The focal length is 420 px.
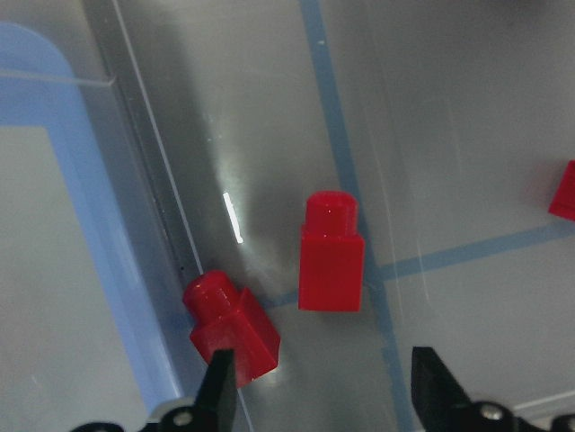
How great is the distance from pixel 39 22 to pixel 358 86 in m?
0.169

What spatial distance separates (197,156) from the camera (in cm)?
22.9

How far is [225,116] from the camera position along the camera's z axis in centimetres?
22.5

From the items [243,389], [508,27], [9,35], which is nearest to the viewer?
[9,35]

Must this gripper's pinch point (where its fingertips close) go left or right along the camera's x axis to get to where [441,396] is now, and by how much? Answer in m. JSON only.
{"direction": "right", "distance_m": 0.032}

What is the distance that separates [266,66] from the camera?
0.221 m

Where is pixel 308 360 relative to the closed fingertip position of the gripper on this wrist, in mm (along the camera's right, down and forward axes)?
(-1, 29, 93)

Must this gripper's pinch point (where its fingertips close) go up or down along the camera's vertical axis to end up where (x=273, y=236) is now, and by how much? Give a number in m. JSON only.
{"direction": "up", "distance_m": 0.047}

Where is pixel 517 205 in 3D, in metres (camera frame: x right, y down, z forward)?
(0.130, -0.007, 0.237)

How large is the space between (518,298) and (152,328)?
0.209 metres

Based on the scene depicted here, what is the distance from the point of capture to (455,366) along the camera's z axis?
0.255 meters

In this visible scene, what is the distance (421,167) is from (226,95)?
11.4 centimetres

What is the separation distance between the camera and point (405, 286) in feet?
0.806

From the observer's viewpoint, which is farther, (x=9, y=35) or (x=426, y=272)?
(x=426, y=272)

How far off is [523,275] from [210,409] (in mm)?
207

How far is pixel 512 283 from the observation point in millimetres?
246

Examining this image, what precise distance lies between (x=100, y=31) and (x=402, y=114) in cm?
16.5

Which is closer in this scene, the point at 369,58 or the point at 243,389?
the point at 369,58

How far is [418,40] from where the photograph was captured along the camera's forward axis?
0.720 feet

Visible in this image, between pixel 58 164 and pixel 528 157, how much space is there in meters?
0.238

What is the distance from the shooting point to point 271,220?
23.7cm

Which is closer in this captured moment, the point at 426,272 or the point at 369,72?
the point at 369,72

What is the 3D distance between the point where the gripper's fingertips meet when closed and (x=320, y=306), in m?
0.050

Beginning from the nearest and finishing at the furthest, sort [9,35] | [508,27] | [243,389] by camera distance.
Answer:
[9,35]
[508,27]
[243,389]

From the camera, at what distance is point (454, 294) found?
0.810 feet

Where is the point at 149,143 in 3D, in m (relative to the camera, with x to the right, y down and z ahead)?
(-0.076, -0.040, 0.227)

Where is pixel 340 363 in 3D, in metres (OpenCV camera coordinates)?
(0.031, 0.088, 0.254)
